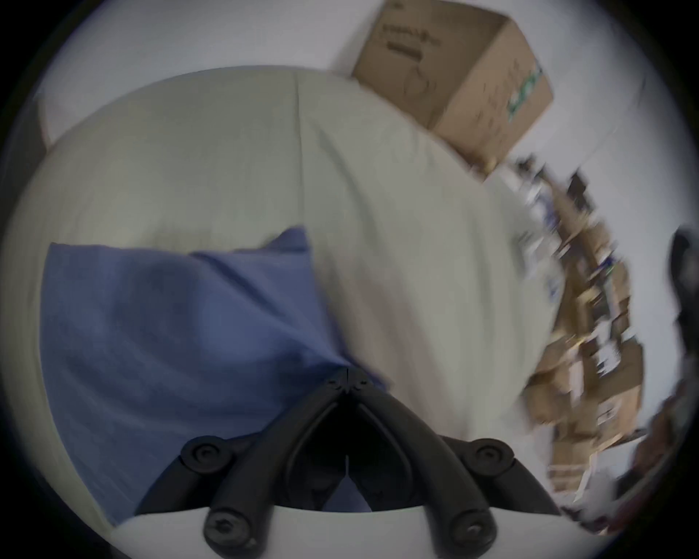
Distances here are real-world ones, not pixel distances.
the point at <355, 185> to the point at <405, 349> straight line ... 7 inches
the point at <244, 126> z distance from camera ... 8 inches
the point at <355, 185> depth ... 8 inches
